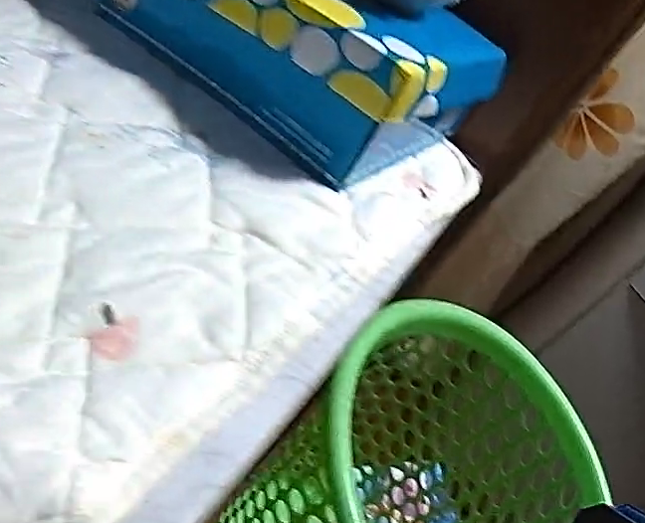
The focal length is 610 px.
Query: Compare the spot at (152, 223) with the spot at (475, 467): which one is closer to the camera? Tell me briefly.
Result: The spot at (152, 223) is closer to the camera.
Query: I need to know which of the spot at (109, 366) and the spot at (164, 219) is farther from the camera. Tell me briefly.
Result: The spot at (164, 219) is the more distant one.
Query: Of the spot at (66, 456) and the spot at (65, 52), which sits deeper in the scene? Tell me briefly.
Result: My answer is the spot at (65, 52).
Query: How far away does the spot at (40, 226) sit from the point where this was shot? Roughly is fine. Tell me briefly.
Result: I'd say 24 cm.
